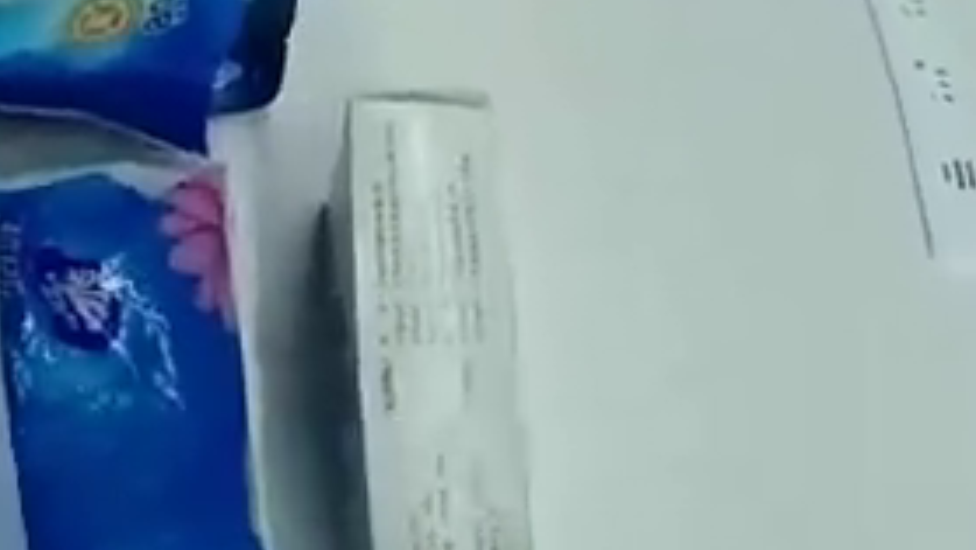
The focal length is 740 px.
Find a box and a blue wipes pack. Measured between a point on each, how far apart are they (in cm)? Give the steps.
Box: pixel (421, 264), depth ≈ 12.1 cm
Blue wipes pack: pixel (19, 341), depth ≈ 10.4 cm
Gap in the image plane ≈ 6.6 cm
Depth gap = 12.1 − 10.4 = 1.7 cm
Distance = √(gap in the image plane² + depth gap²) = √(6.6² + 1.7²) = 6.8 cm
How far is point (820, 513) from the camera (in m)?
0.209
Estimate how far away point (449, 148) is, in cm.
12.7
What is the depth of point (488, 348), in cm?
12.3
